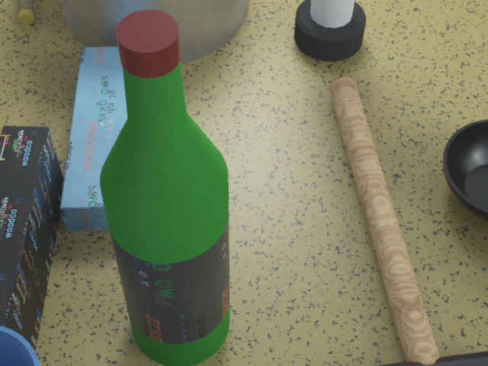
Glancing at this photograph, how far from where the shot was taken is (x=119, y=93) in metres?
0.719

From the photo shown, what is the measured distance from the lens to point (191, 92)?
768 millimetres

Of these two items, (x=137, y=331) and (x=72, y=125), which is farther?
(x=72, y=125)

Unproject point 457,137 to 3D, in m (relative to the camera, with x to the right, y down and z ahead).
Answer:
(0.185, -0.039, 0.695)

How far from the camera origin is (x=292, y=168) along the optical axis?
71.4cm

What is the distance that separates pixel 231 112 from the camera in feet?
2.472

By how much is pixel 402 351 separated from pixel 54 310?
27.1 cm

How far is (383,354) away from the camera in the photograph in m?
0.608

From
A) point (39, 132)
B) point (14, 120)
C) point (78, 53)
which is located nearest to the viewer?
point (39, 132)

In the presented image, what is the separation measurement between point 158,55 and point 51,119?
0.396 metres

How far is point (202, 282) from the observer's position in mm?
511

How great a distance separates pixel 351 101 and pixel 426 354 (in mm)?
250

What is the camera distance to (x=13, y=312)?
1.787 ft

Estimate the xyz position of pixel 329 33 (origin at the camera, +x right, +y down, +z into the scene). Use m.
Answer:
(0.081, -0.143, 0.768)

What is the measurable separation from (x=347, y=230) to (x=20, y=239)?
26.8 centimetres

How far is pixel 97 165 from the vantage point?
2.196ft

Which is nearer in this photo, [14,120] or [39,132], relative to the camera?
[39,132]
